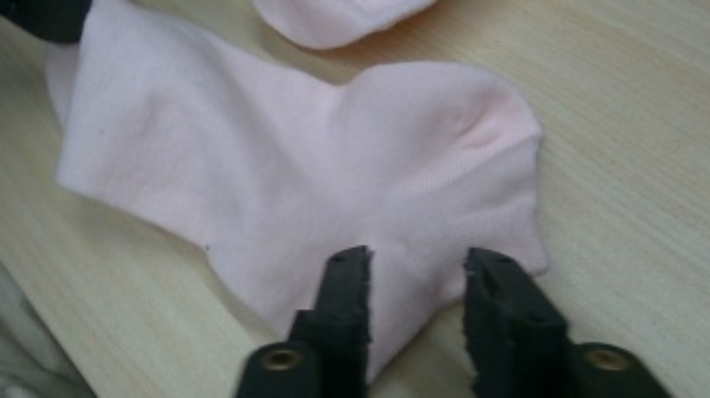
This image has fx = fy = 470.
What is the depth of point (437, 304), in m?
0.121
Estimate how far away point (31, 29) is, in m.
0.149
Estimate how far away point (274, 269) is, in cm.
11.8
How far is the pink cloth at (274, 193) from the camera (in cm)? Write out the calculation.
Actual size ≈ 13.6 cm
Opposite edges: (64, 153), (539, 244)
Apparent size = sqrt((539 - 64)^2 + (244 - 153)^2) = 484 px
Depth = focal length * actual size / apparent size = 470 * 13.6 / 484 = 13.2 cm
